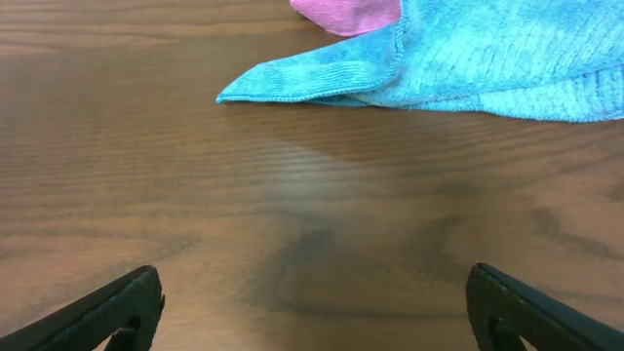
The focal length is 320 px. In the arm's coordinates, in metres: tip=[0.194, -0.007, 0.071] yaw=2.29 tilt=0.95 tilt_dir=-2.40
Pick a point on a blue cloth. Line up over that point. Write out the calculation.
Blue cloth: pixel (519, 58)
Spot straight below the gripper: (314, 318)
Offset right in the image ≈ 0.149 m
Offset up in the image ≈ 0.169 m
Image right, in the arm's axes = (cos(yaw), sin(yaw)) = (cos(2.29), sin(2.29)) = (-0.659, 0.752)
Image up, in the arm's axes = (-sin(yaw), cos(yaw)) = (-0.752, -0.659)
Move = offset right · image right + offset up · image up = 0.149 · (-0.659, 0.752) + 0.169 · (-0.752, -0.659) = (-0.225, 0.001) m
Goal = tip + move = (0.194, -0.007) + (-0.225, 0.001) = (-0.031, -0.006) m
Distance to move = √((-0.225)² + 0.001²) = 0.225 m
Lined up before the move (within 0.02 m)? 0.225 ≥ 0.02, so no
